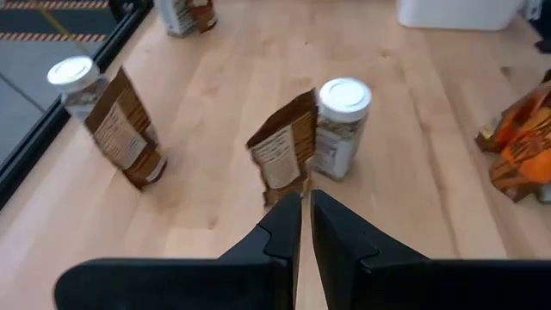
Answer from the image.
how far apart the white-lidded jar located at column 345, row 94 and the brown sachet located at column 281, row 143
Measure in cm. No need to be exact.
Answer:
7cm
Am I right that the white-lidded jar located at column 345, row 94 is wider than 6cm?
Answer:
no
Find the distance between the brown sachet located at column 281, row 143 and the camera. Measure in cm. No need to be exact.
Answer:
23cm
